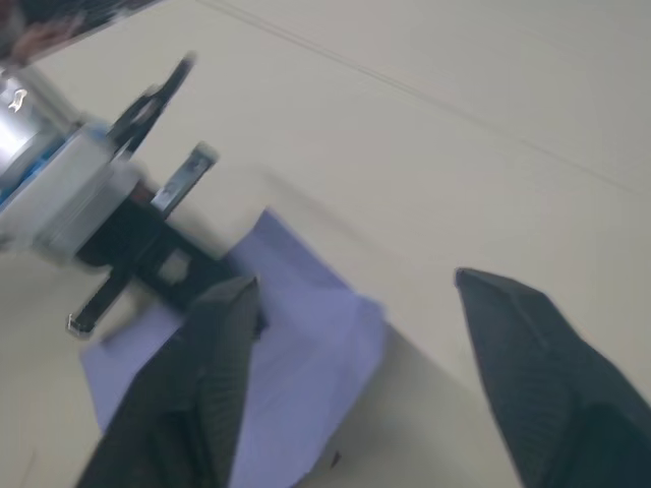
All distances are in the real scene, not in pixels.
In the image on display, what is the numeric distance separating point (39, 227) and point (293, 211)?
15.5cm

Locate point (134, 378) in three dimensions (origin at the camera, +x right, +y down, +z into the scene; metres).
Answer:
(-0.032, 0.023, 0.067)

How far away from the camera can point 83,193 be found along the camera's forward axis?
5.90 inches

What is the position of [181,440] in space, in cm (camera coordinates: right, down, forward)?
(-2.4, 3.4, 6.7)

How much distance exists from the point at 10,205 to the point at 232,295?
0.11 metres

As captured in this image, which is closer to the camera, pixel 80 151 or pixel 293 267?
pixel 80 151

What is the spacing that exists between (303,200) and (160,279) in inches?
4.66

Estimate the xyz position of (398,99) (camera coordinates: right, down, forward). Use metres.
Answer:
(0.063, -0.123, 0.344)

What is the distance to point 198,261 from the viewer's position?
7.73 inches

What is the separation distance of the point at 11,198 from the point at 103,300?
2.63 inches

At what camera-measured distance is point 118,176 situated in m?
0.16

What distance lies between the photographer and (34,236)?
144 millimetres

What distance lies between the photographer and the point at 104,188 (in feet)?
0.51

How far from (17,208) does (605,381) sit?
0.17m

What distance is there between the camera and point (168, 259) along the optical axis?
0.624ft

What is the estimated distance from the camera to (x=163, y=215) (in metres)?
0.19

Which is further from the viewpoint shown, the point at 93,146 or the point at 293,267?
the point at 293,267

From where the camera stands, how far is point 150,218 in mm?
181

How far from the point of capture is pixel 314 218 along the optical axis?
10.58 inches
